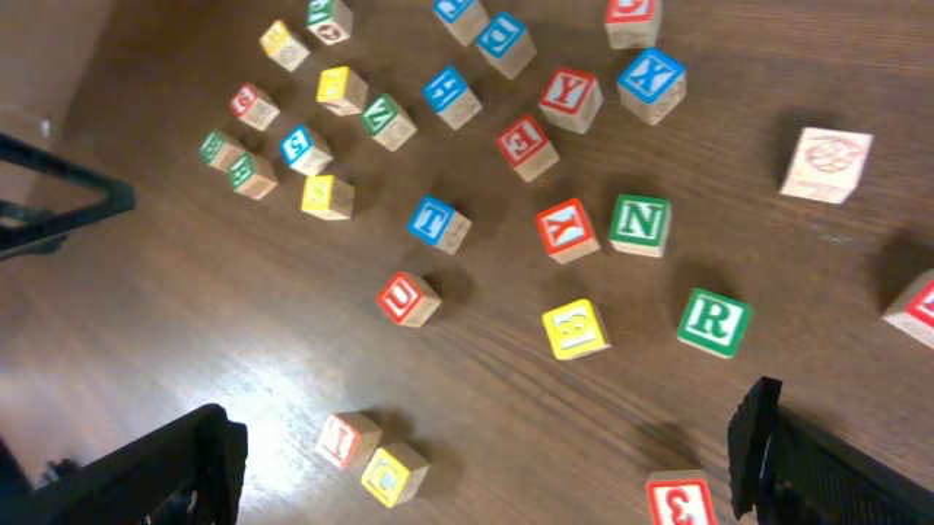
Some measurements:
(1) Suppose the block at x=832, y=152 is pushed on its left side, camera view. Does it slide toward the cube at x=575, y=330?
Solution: No
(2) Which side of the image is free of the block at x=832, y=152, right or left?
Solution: Left
